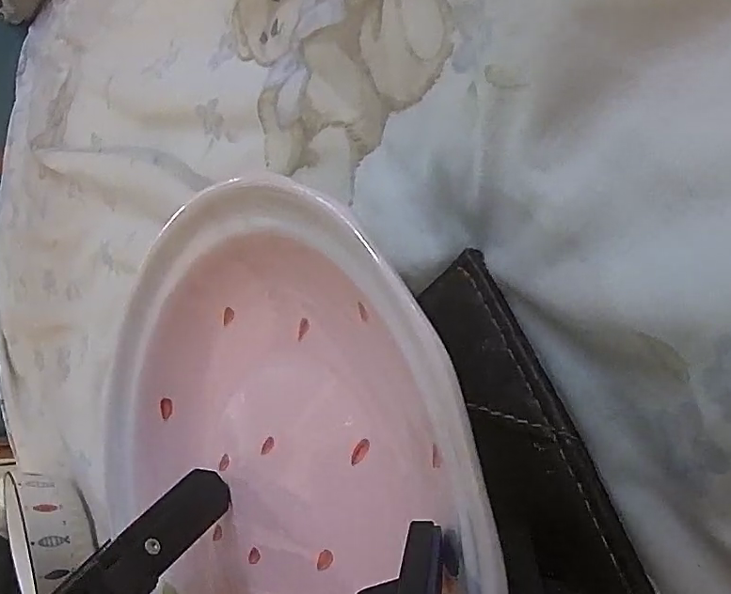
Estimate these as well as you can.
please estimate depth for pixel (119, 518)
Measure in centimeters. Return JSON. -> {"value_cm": 21.6}
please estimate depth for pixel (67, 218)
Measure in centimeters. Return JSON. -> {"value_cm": 39.1}
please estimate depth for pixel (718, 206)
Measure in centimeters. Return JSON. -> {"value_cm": 7.5}
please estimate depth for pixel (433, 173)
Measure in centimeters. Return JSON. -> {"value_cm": 13.4}
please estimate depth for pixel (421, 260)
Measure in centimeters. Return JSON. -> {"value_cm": 13.9}
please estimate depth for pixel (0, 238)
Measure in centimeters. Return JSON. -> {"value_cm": 61.1}
